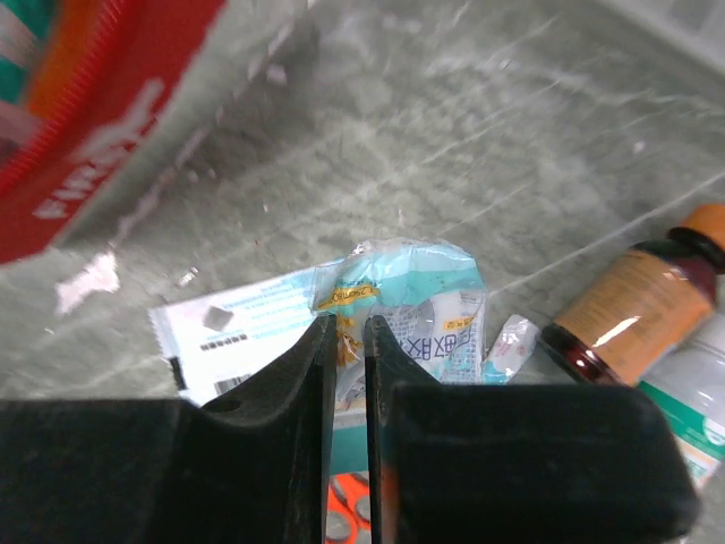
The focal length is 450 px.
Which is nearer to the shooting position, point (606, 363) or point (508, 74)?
point (606, 363)

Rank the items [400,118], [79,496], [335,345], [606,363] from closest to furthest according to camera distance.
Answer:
1. [79,496]
2. [335,345]
3. [606,363]
4. [400,118]

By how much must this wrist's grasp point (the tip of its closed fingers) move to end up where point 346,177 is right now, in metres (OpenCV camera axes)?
(-0.009, -0.060, 0.060)

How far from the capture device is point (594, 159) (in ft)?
0.713

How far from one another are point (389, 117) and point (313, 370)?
14.6 cm

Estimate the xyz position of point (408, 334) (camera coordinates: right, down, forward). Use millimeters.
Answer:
(13, 23, 158)

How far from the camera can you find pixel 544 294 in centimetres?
22.5

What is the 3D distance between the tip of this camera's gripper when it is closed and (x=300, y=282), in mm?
73

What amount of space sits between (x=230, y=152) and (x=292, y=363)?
0.137 m

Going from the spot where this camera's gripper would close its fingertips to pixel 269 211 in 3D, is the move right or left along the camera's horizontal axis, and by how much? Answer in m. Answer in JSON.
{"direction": "left", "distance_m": 0.045}

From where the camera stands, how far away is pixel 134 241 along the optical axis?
0.207 meters

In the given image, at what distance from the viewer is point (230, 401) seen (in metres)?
0.076

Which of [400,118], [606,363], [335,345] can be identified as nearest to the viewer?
[335,345]

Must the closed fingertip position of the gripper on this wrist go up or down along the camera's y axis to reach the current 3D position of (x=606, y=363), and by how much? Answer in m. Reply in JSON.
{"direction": "down", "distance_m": 0.023}

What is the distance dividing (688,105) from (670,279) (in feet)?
0.311

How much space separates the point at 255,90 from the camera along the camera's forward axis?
0.661 ft

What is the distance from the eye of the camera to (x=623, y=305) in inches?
7.47

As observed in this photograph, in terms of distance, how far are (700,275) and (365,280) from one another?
15.0 centimetres

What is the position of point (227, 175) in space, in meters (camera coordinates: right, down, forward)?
(-0.067, -0.043, 0.206)

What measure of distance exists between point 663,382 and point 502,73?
16.4cm

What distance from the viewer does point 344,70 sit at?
20.3 cm

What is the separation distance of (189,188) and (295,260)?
58mm

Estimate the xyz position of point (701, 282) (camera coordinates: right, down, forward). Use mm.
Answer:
(141, 6, 188)

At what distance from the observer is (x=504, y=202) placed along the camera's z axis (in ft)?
0.712

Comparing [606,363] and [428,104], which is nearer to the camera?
[606,363]

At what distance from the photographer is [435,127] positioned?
0.688 feet

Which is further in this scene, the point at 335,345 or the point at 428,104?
the point at 428,104
